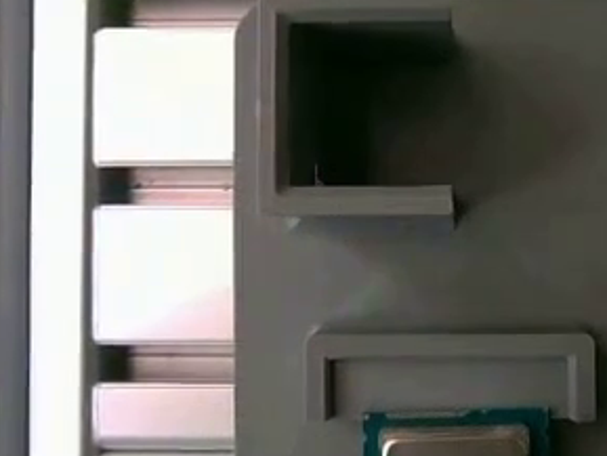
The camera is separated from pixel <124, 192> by 201 mm.
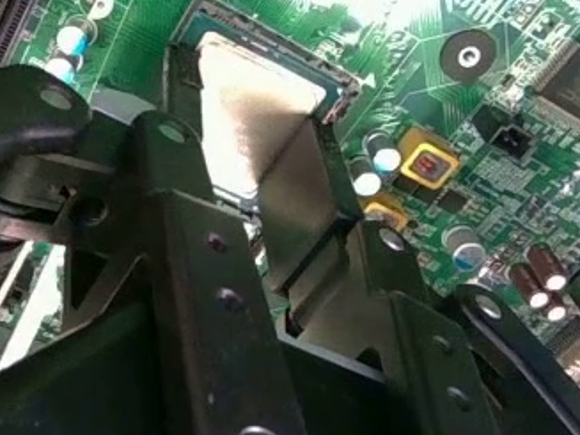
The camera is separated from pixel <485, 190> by 181 mm.
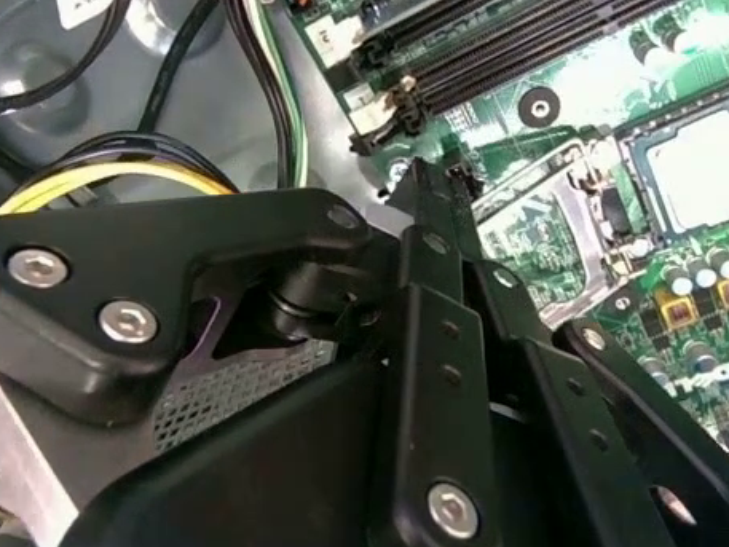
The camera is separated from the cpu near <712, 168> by 173 mm.
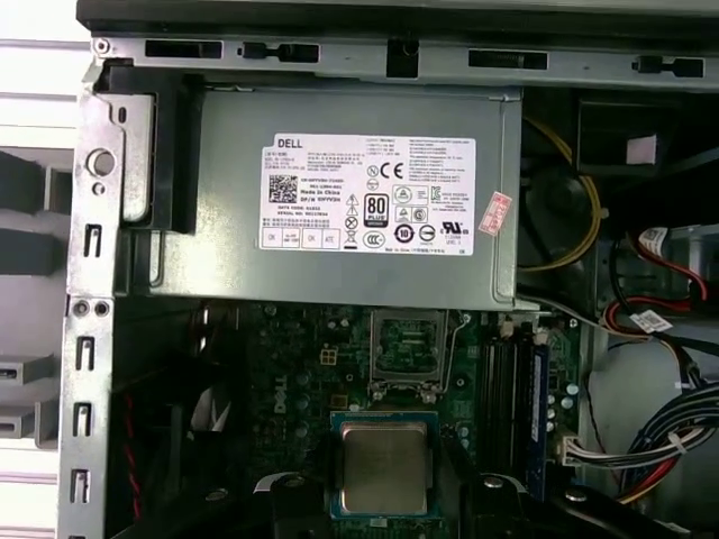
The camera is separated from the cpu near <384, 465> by 152 mm.
